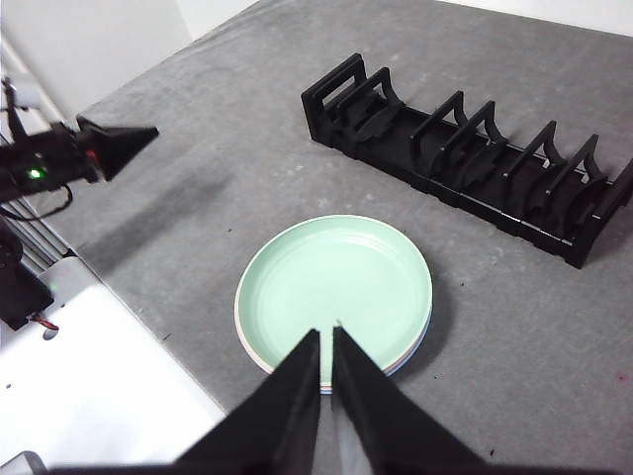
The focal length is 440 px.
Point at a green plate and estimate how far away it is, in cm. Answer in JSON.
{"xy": [348, 271], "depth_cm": 49.4}
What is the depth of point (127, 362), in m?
0.489
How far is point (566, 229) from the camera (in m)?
0.468
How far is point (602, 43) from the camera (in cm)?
69.1
